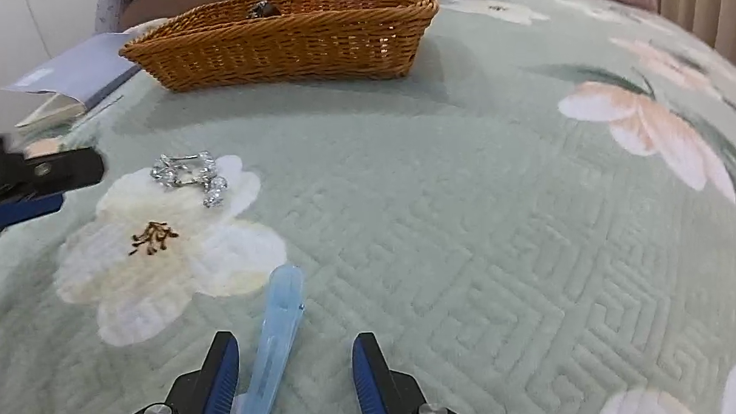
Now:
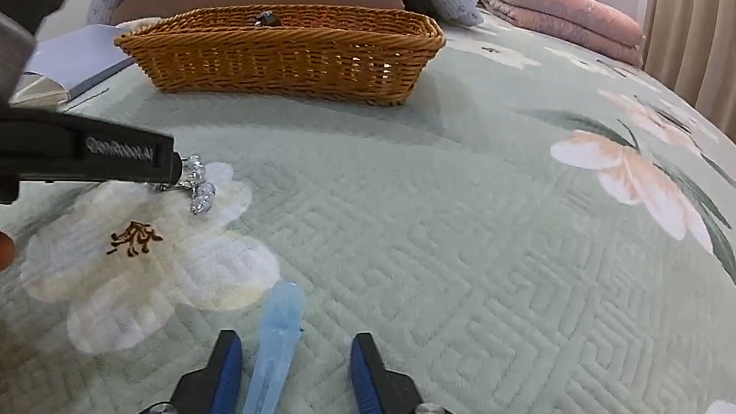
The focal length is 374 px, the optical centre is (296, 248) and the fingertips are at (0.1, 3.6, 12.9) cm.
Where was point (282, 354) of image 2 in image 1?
[284, 331]
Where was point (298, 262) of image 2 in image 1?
[305, 244]
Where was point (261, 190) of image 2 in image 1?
[269, 177]
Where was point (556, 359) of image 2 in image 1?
[561, 324]
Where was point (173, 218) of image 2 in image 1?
[188, 214]
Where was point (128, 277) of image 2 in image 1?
[149, 274]
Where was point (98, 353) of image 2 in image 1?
[125, 345]
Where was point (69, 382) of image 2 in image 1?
[100, 373]
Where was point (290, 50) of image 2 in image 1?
[287, 37]
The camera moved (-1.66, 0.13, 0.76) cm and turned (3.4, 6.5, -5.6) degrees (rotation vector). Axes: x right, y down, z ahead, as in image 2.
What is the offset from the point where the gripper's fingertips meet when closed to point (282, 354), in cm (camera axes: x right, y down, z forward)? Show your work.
Match in image 1: (284, 331)
Lens distortion: small
With the camera's turn undone = (284, 331) rotated by (-3.4, -6.5, 5.6) degrees = (231, 352)
Shift in x = 231 − 282 = -51 px
Pixels from centre = 231 − 296 = -65 px
Depth = (focal length × move right − pixels from centre × move ahead) / shift = (374 × (-1.66) − (-65) × 0.76) / (-51) = (-620.84 − (-49.4)) / (-51) = -571.44 / (-51) = 11.2 cm
Right of the camera = (x − centre x) × depth / focal length = (282 − 296) × 11.2 / 374 = -0.4 cm
Down from the camera = (y − centre y) × depth / focal length = (354 − 248) × 11.2 / 374 = 3.2 cm
From the fingertips = (right, down, depth) − fingertips = (-0.4, 3.2, 11.2) − (0.1, 3.6, 12.9) = (-0.5, -0.4, -1.7) cm
If I closed now, would that point be between the fingertips? yes
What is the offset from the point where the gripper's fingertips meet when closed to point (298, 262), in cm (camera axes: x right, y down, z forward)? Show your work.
Match in image 1: (305, 244)
Lens distortion: small
With the camera's turn undone = (305, 244) rotated by (-3.4, -6.5, 5.6) degrees = (262, 265)
Shift in x = 262 − 298 = -36 px
Pixels from centre = 262 − 296 = -34 px
Depth = (focal length × move right − pixels from centre × move ahead) / shift = (374 × (-1.66) − (-34) × 0.76) / (-36) = (-620.84 − (-25.84)) / (-36) = -595 / (-36) = 16.5 cm
Right of the camera = (x − centre x) × depth / focal length = (298 − 296) × 16.5 / 374 = 0.1 cm
Down from the camera = (y − centre y) × depth / focal length = (262 − 248) × 16.5 / 374 = 0.6 cm
From the fingertips = (right, down, depth) − fingertips = (0.1, 0.6, 16.5) − (0.1, 3.6, 12.9) = (0.0, -3.0, 3.6) cm
If I closed now, would that point be between the fingertips? no
